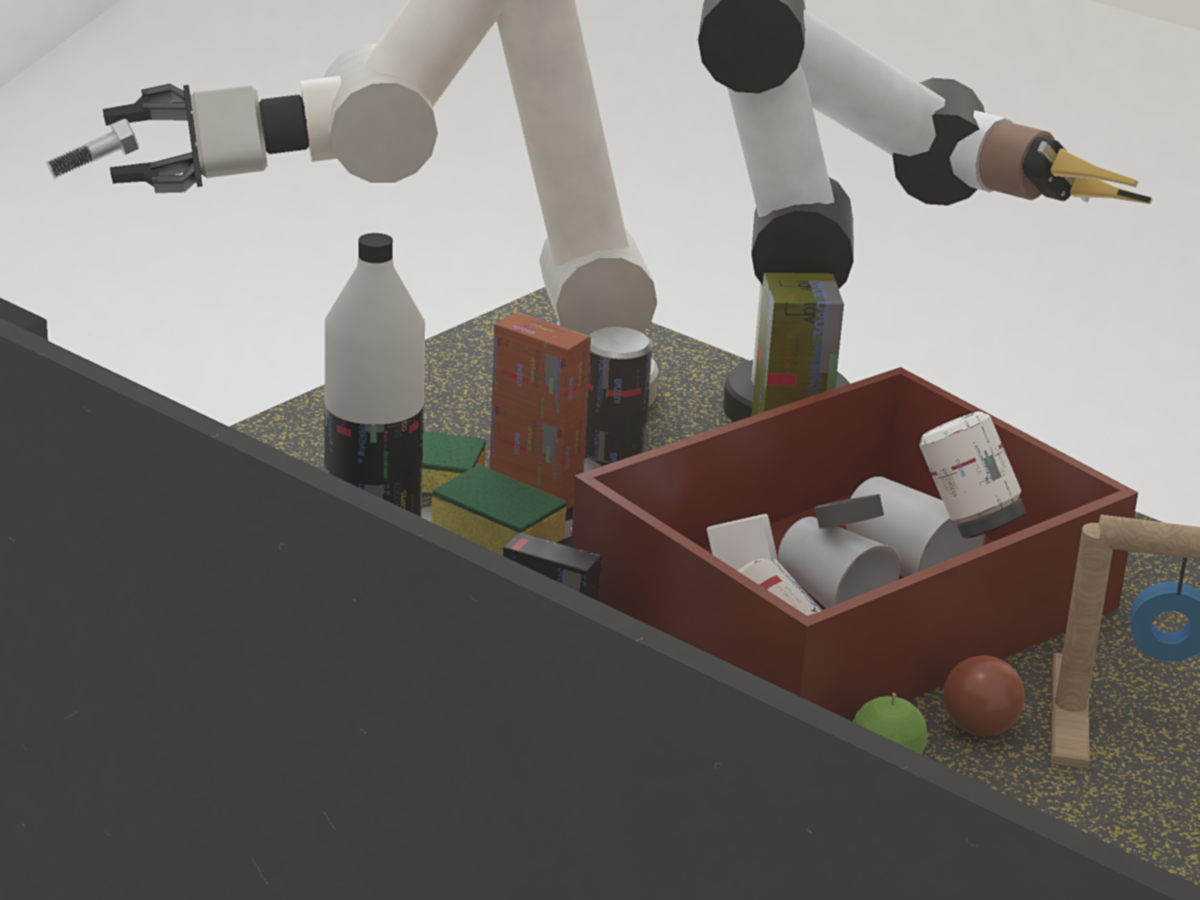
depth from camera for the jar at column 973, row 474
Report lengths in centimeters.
223 cm.
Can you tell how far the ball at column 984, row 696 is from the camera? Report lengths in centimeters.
210 cm.
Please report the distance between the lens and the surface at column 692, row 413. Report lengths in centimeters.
264 cm.
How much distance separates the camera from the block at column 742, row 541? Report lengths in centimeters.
228 cm.
